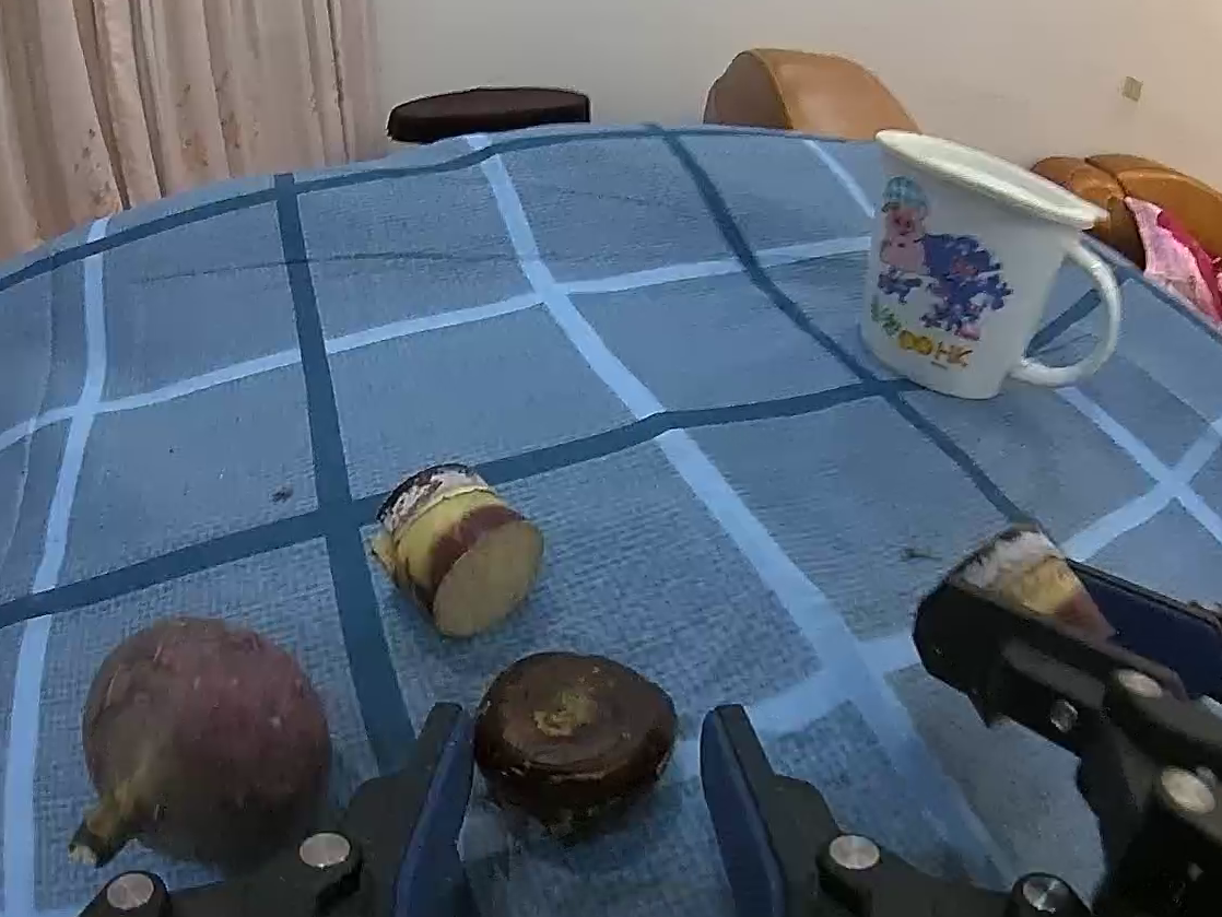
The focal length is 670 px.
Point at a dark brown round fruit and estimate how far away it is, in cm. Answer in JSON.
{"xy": [575, 745], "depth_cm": 11.7}
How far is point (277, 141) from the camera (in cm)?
152.6
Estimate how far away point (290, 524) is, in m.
0.185
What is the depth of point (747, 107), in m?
1.230
